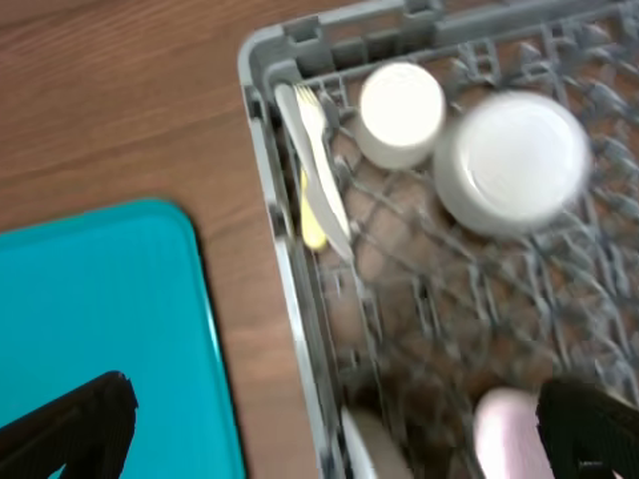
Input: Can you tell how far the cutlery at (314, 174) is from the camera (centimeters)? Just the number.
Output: 37.3
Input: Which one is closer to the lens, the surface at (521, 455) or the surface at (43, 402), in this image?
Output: surface at (521, 455)
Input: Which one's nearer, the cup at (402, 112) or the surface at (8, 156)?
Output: cup at (402, 112)
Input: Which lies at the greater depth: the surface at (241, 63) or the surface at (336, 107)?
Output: surface at (336, 107)
